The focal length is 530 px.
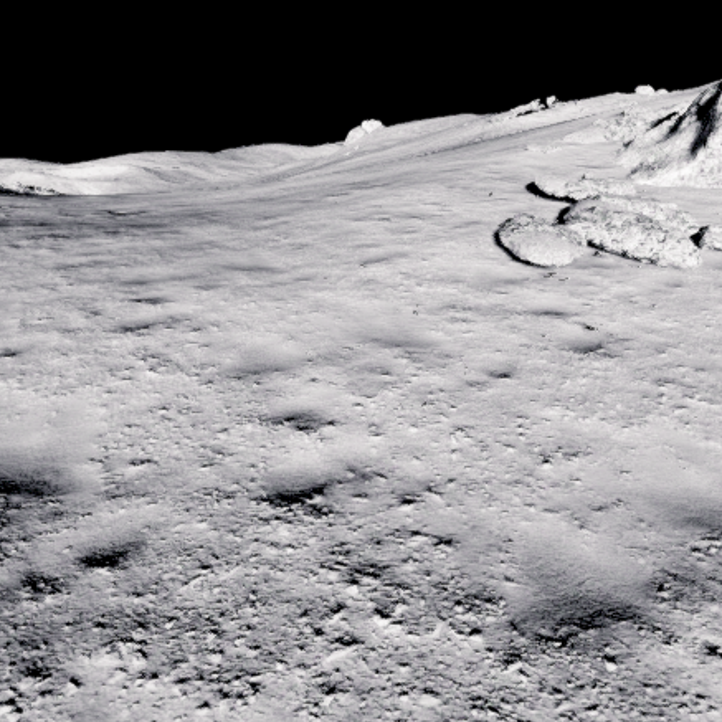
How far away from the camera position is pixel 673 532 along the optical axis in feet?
12.1

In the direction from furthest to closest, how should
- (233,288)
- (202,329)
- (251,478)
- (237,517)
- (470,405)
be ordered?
(233,288) > (202,329) > (470,405) > (251,478) > (237,517)

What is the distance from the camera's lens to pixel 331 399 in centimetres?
549

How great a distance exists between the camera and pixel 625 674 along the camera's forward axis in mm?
2722

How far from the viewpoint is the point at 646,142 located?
14194mm

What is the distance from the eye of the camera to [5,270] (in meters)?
10.3

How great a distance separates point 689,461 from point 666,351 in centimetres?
230

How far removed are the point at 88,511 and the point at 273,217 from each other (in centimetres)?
1025

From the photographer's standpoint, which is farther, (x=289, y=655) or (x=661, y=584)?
(x=661, y=584)

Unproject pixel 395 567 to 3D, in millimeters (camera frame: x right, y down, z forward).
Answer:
(239, 1381, 3483)

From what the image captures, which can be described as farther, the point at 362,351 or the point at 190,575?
the point at 362,351

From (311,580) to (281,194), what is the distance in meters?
15.9

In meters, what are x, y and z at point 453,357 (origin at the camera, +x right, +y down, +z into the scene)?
(1.11, -0.04, 6.20)

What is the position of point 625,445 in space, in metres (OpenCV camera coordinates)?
(2.40, 0.76, 4.64)

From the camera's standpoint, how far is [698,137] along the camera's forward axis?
41.2 feet

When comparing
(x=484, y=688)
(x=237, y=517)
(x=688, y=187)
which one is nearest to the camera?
(x=484, y=688)

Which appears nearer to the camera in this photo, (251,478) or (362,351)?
(251,478)

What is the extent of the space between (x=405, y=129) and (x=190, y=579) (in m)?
69.4

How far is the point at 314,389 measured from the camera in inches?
224

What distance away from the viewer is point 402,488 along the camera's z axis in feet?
14.0

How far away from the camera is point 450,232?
10.5m

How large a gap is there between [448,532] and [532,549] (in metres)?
0.59

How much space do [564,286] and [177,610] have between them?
6.95 m
